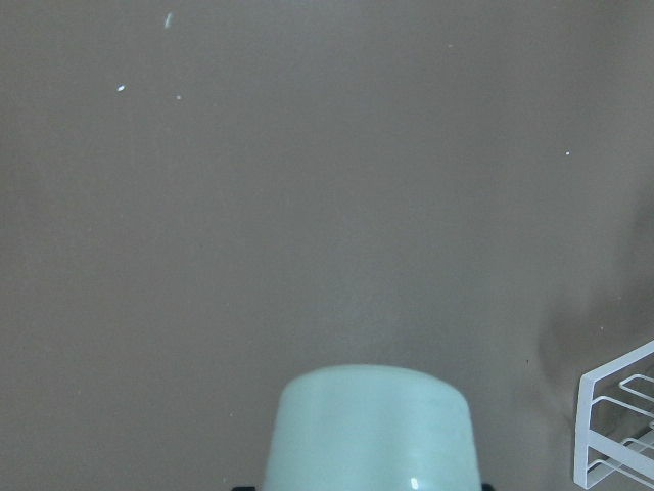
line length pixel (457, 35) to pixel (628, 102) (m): 0.215
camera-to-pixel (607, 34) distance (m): 0.394
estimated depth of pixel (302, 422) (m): 0.125
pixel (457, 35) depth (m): 0.321
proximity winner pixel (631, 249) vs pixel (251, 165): pixel (251, 165)
